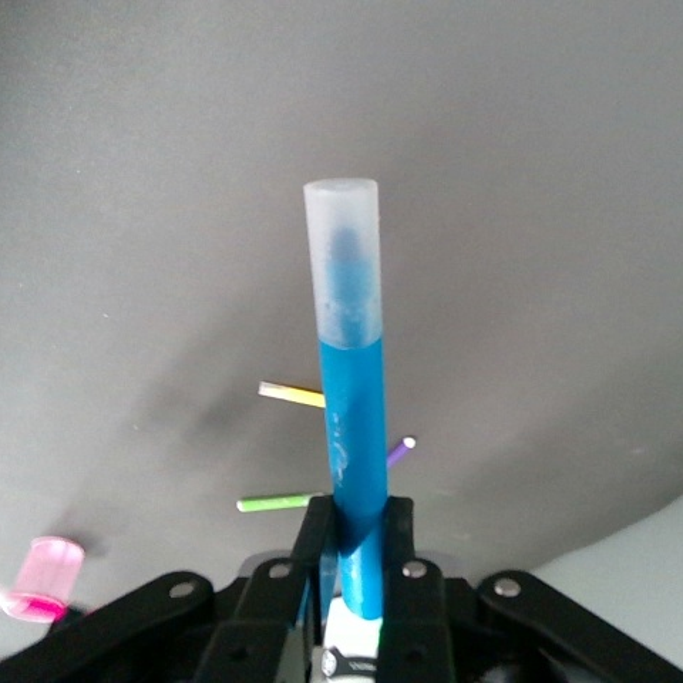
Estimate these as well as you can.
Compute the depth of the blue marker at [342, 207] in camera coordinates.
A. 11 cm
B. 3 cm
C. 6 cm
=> A
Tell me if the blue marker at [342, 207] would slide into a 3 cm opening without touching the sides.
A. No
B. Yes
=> B
